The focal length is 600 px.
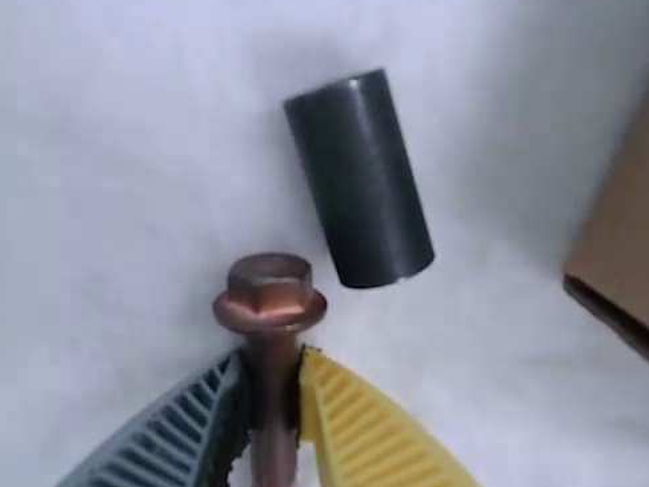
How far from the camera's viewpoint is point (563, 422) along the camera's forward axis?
0.474ft

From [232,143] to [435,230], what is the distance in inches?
1.91

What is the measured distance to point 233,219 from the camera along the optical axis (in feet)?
0.439

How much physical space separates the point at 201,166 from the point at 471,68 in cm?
6.1

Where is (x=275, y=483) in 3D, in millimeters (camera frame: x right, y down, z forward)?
(-11, 51, 127)

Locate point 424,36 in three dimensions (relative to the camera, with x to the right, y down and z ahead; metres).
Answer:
(0.021, -0.043, 0.129)

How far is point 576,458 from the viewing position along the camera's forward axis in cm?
14.6

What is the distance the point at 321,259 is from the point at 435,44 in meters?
0.051

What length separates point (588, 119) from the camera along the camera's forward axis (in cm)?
13.1

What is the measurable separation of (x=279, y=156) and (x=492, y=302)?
5.8cm

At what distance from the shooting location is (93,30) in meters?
0.127

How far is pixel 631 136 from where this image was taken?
5.08 inches

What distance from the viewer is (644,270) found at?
0.109 m

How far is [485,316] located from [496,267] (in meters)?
0.012

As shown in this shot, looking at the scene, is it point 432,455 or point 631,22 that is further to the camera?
point 631,22

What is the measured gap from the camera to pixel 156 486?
0.087 m

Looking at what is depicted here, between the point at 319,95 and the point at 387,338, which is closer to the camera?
the point at 319,95

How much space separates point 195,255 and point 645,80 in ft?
0.335

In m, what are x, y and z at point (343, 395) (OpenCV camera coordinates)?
(0.003, 0.028, 0.111)

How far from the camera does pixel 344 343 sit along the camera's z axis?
14.0 cm
